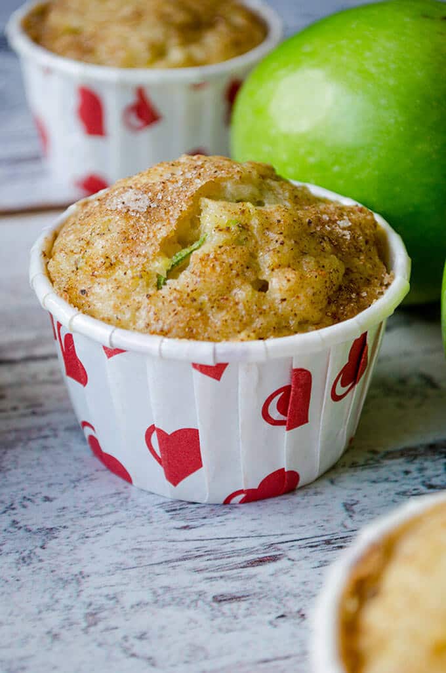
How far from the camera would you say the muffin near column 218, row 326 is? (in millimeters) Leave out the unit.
218
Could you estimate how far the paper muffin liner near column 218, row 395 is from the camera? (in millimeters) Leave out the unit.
220
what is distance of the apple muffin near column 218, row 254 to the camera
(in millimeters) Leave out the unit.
222
